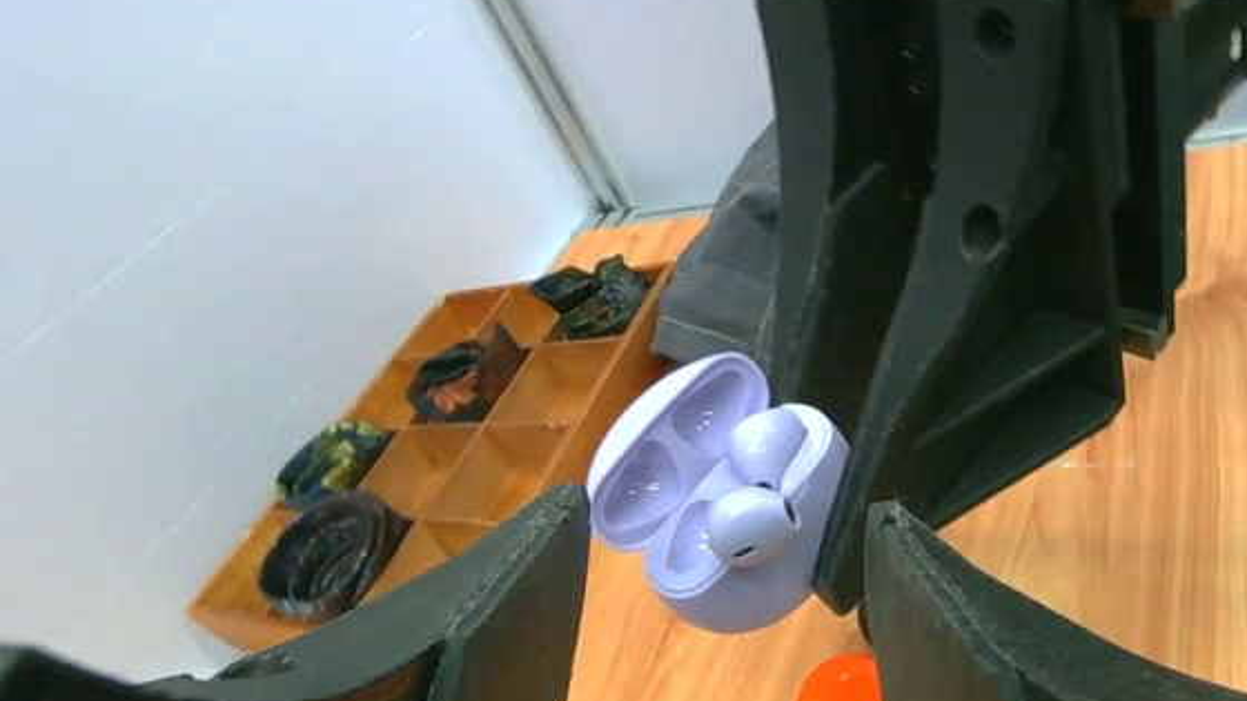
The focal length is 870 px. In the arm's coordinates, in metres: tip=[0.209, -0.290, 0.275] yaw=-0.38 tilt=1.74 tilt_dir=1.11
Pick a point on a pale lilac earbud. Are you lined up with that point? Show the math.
Pale lilac earbud: pixel (749, 519)
Where the gripper would land, going straight down: (754, 561)
Gap right in the image ≈ 0.001 m
Gap up in the image ≈ 0.008 m
Image right, in the arm's axes = (cos(yaw), sin(yaw)) = (cos(-0.38), sin(-0.38)) = (0.929, -0.371)
Image up, in the arm's axes = (-sin(yaw), cos(yaw)) = (0.371, 0.929)
Move = gap right × image right + gap up × image up = 0.001 × (0.929, -0.371) + 0.008 × (0.371, 0.929) = (0.004, 0.007) m
New position = tip + move = (0.209, -0.290) + (0.004, 0.007) = (0.213, -0.283) m
Distance to move = √(0.004² + 0.007²) = 0.008 m
Lined up (within 0.02 m)? 0.008 < 0.02, so yes
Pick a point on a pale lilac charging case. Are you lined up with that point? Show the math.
Pale lilac charging case: pixel (655, 475)
Where the gripper would land, going straight down: (754, 561)
Gap right in the image ≈ -0.017 m
Gap up in the image ≈ 0.022 m
Image right, in the arm's axes = (cos(yaw), sin(yaw)) = (cos(-0.38), sin(-0.38)) = (0.929, -0.371)
Image up, in the arm's axes = (-sin(yaw), cos(yaw)) = (0.371, 0.929)
Move = gap right × image right + gap up × image up = -0.017 × (0.929, -0.371) + 0.022 × (0.371, 0.929) = (-0.008, 0.027) m
New position = tip + move = (0.209, -0.290) + (-0.008, 0.027) = (0.201, -0.263) m
Distance to move = √((-0.008)² + 0.027²) = 0.028 m
Lined up (within 0.02 m)? 0.028 ≥ 0.02, so no
